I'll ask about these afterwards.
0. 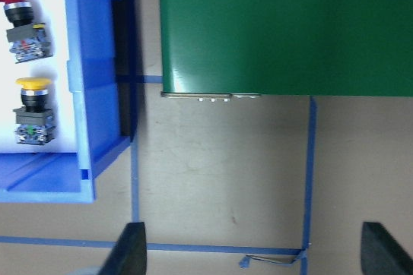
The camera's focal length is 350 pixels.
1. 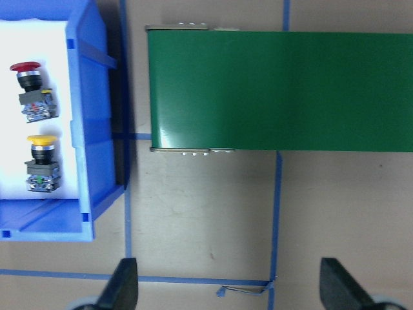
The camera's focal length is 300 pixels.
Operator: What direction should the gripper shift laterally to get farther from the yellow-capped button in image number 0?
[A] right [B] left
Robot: A
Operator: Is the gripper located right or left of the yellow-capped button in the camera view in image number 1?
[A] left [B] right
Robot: B
